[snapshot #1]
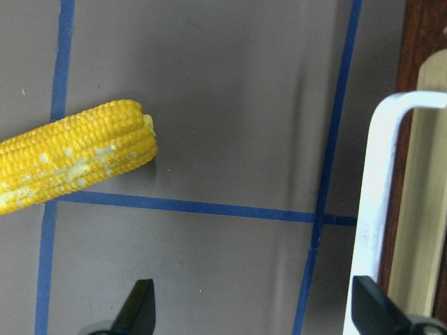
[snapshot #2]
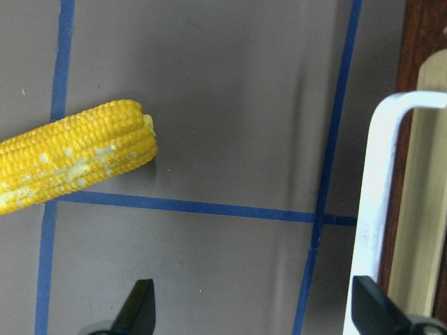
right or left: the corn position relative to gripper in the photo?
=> Left.
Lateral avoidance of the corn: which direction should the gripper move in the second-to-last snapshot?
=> Right.
